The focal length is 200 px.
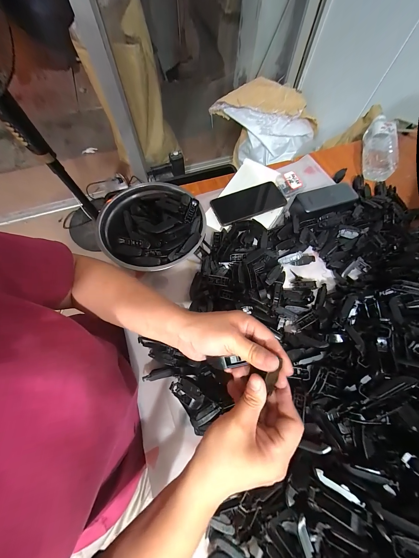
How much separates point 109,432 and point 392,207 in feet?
2.10

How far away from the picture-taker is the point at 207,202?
1.551ft

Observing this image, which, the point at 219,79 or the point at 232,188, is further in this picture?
the point at 219,79

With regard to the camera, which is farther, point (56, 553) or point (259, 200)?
point (259, 200)

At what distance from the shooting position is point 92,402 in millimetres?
205

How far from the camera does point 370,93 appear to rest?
0.94m

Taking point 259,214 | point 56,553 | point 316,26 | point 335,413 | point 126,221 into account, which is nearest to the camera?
point 56,553

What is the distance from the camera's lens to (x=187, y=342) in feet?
0.73

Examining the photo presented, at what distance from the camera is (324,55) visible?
0.86 metres

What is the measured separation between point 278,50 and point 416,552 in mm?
1532

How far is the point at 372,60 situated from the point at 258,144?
0.56 metres

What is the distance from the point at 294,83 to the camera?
932mm

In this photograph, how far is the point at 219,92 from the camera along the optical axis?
1.17 metres

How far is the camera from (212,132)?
108.6cm

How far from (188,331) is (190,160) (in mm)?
1347

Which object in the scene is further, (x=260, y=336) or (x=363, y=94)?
(x=363, y=94)

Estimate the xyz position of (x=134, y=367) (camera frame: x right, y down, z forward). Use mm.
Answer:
(-122, 145, 327)

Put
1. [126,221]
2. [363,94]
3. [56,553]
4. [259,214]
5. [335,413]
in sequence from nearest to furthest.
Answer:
[56,553] < [335,413] < [126,221] < [259,214] < [363,94]

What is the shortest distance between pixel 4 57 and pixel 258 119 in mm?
827

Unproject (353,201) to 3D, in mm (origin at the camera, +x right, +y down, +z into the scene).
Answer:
(310, -166, 432)

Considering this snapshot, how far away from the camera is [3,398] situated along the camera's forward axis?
151 mm

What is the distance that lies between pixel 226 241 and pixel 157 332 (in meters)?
0.24

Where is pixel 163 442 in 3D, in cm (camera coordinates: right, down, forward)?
(-6.8, 24.3, 29.8)
